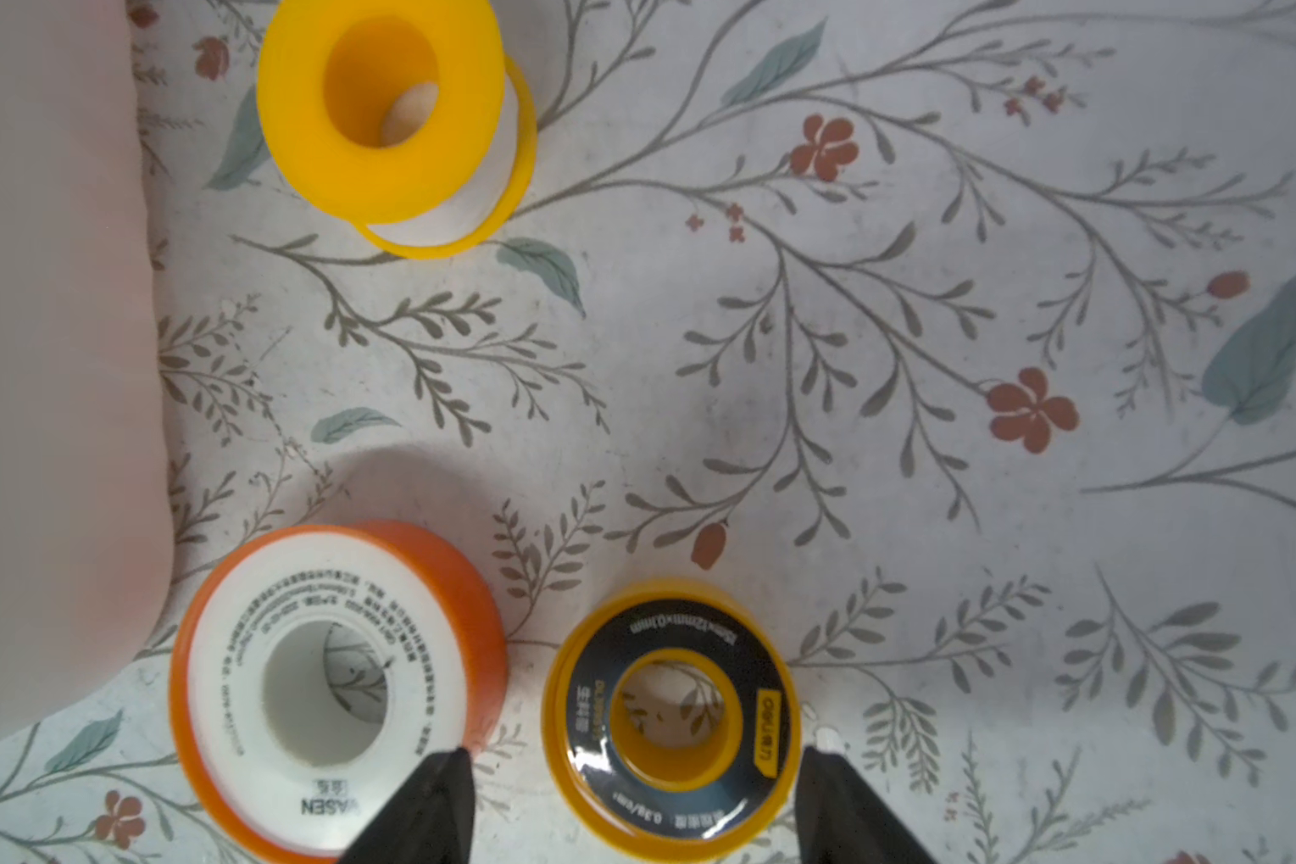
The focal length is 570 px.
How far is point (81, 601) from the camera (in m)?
0.128
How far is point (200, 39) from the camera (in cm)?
15.8
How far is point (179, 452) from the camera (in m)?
0.158
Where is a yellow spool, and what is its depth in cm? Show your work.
Position in the image: (636, 788)
Edges: (561, 792), (779, 658)
Size in pixels = sqrt((779 - 561)^2 + (792 - 658)^2) = 256 px
Real size ≈ 5.7 cm
Depth = focal length * real size / size in pixels = 570 * 5.7 / 256 = 12.7 cm
